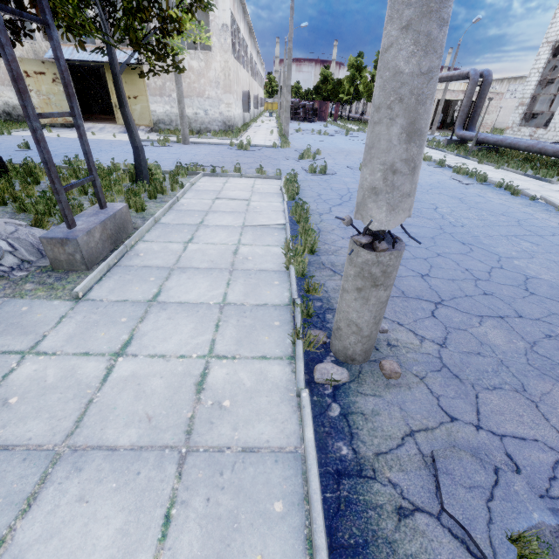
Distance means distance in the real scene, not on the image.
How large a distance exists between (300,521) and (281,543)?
7.1 inches

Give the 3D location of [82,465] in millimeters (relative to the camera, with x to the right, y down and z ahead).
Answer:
(-1555, 1466, 2207)

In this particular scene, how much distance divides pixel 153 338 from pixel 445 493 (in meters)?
3.18

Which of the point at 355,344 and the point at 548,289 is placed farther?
the point at 548,289

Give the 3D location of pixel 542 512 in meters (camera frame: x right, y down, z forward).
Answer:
(1.94, 1.71, 2.05)

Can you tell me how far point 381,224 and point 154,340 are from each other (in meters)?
2.85

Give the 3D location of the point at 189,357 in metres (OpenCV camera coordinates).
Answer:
(-1.03, 0.89, 3.17)

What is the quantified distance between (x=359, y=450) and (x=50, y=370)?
3.18 m

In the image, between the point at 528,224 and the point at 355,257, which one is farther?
the point at 528,224

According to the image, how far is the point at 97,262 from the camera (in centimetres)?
481

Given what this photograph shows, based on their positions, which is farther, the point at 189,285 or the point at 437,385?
the point at 189,285

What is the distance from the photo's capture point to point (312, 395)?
2830 millimetres

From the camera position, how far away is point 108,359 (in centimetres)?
310

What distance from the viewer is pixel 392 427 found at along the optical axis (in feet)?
8.47

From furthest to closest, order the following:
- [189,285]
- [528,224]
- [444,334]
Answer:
[528,224]
[189,285]
[444,334]

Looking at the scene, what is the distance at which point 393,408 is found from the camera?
275 cm

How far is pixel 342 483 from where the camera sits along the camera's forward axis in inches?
85.8

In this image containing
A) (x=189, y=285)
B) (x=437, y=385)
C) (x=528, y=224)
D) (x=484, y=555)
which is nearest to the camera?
(x=484, y=555)

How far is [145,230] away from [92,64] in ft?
77.7

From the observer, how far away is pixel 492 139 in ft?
61.0

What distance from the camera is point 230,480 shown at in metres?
2.16

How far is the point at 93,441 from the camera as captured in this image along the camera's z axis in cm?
236

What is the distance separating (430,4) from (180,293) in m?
3.98
